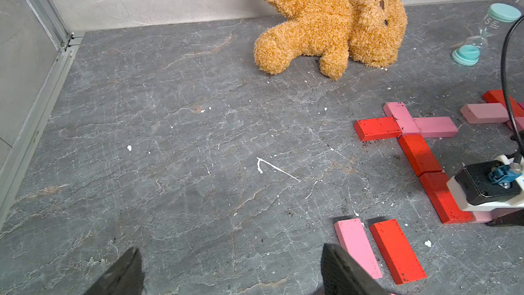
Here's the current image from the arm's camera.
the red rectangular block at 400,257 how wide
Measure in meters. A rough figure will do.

roughly 0.03 m

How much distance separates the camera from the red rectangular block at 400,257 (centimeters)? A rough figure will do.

roughly 27 cm

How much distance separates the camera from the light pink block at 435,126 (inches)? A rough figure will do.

roughly 15 in

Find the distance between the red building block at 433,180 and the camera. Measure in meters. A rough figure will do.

roughly 0.32 m

